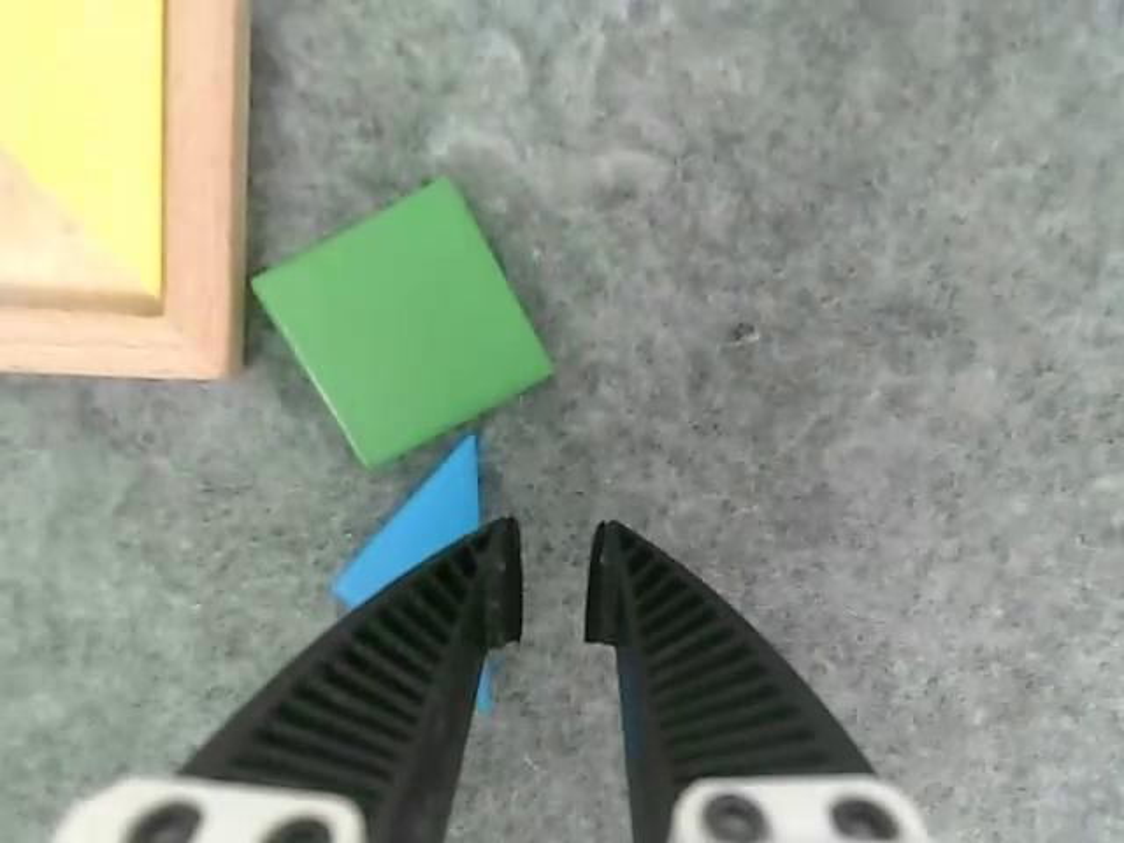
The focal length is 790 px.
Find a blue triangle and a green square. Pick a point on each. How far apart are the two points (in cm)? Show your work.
Blue triangle: pixel (439, 517), depth ≈ 13.1 cm
Green square: pixel (399, 315), depth ≈ 12.7 cm
Offset in the image plane ≈ 3.3 cm
Depth offset = 13.1 − 12.7 = 0.4 cm
Total distance = √(offset in the image plane² + depth offset²) = √(3.3² + 0.4²) = 3.3 cm
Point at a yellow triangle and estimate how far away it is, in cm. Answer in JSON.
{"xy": [79, 62], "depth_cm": 11.7}
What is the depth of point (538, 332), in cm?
13.8
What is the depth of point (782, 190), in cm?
14.1
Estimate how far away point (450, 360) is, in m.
0.128
